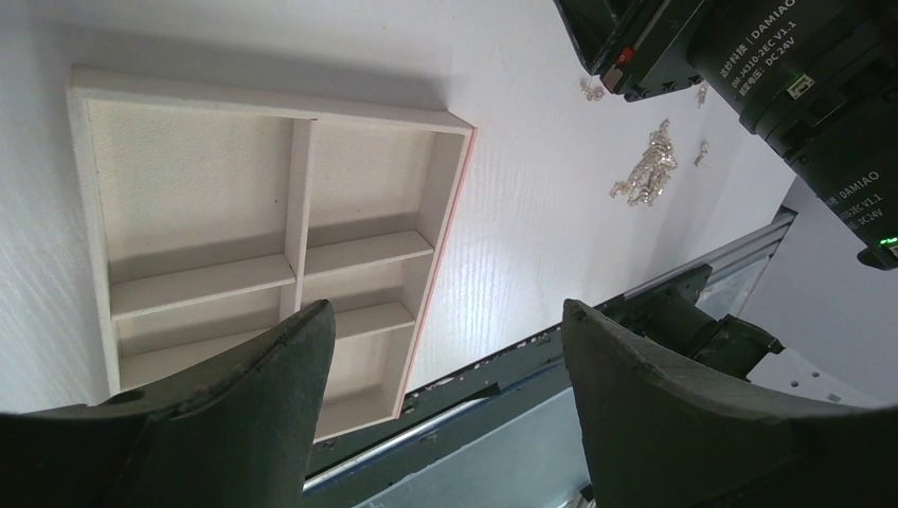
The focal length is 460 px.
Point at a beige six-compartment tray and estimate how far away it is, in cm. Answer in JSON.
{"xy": [269, 198], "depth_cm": 22.3}
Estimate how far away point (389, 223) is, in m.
0.269
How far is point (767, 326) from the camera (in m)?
0.754
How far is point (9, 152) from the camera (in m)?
0.165
